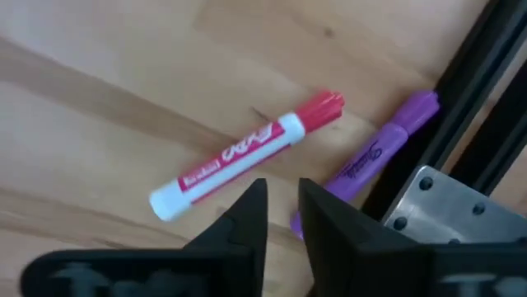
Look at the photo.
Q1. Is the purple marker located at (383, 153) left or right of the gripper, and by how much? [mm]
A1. right by 59 millimeters

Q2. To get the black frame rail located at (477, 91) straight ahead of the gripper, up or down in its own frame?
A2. up

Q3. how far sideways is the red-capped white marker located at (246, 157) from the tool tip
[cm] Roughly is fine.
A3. left by 2 centimeters

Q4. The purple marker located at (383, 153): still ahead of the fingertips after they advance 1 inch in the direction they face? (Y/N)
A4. Y

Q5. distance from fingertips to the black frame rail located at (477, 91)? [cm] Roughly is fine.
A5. 13 centimeters

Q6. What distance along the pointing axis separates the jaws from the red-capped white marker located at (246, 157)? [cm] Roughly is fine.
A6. 3 centimeters

